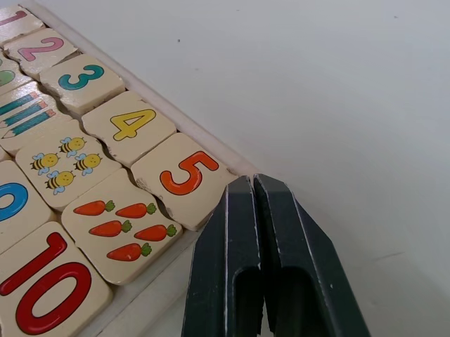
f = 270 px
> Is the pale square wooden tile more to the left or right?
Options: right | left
left
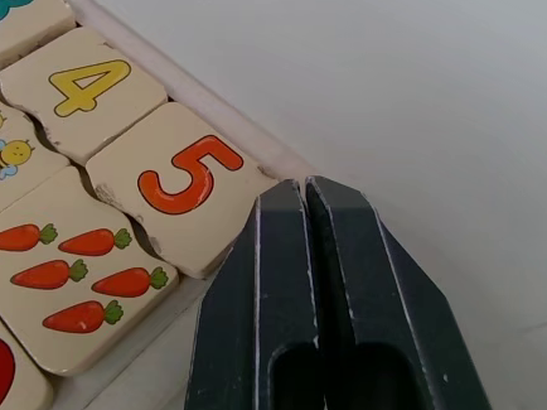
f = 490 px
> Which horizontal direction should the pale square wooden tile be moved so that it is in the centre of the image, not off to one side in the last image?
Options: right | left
right
